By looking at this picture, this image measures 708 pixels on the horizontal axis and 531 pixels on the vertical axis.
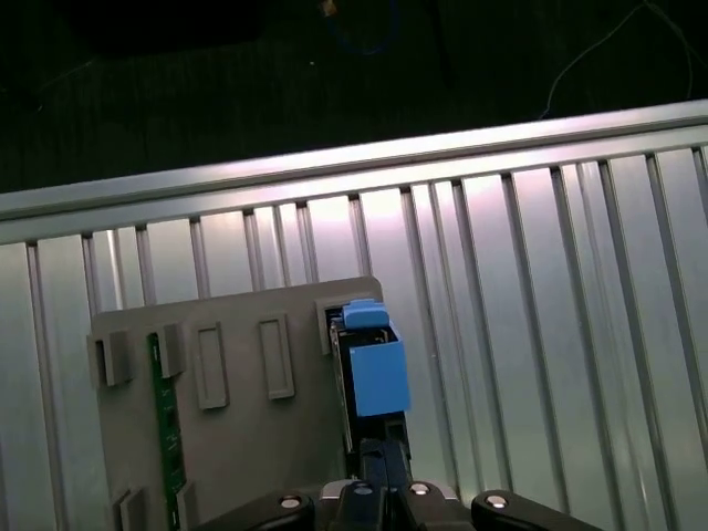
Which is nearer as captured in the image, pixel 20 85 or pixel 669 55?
pixel 20 85

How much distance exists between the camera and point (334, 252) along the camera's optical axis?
12.82 inches

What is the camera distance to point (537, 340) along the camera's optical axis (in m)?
0.330

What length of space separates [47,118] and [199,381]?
1.137 m

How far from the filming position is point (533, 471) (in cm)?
32.4

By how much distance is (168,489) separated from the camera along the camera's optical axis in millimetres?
280

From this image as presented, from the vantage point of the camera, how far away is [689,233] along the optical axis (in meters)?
0.340

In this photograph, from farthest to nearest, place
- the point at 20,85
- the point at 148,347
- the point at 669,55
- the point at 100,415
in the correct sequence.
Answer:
the point at 669,55 → the point at 20,85 → the point at 100,415 → the point at 148,347

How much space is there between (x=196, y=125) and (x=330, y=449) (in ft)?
3.334

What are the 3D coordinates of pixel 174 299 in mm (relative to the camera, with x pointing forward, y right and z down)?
(316, -131, 21)

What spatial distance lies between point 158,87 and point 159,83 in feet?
0.040

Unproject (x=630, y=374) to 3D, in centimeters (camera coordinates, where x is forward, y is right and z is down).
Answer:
(33.2, 21.1, 7.9)

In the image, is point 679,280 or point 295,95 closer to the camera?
point 679,280

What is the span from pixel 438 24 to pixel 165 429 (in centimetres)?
122.8

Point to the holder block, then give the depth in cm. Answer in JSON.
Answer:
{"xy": [232, 441], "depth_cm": 30.5}

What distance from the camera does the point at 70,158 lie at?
3.566 ft

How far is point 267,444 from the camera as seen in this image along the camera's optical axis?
0.306 meters

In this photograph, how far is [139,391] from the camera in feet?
0.996
